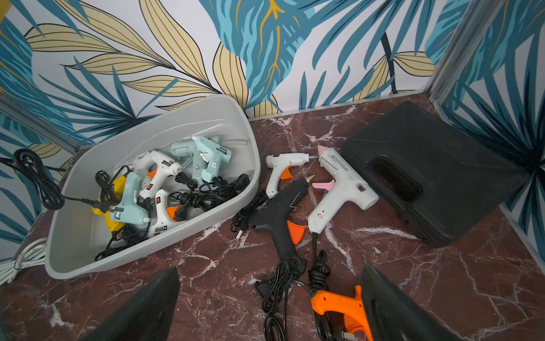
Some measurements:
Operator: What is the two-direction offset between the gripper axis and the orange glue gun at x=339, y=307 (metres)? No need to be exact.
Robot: Shift 0.11 metres right and 0.22 metres down.
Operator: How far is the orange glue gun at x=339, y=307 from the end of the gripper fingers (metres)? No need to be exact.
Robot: 0.26 metres from the fingertips.
